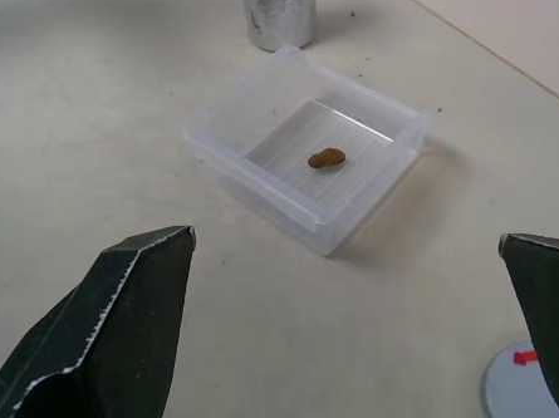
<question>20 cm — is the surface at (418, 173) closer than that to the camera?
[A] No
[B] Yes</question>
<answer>[A] No</answer>
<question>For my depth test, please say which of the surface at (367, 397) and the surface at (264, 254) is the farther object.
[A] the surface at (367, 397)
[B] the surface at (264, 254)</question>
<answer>[B] the surface at (264, 254)</answer>
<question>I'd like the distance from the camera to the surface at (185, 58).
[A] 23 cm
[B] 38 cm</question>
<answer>[B] 38 cm</answer>
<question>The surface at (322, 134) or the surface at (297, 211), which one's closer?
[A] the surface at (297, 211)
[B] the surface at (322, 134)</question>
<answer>[A] the surface at (297, 211)</answer>
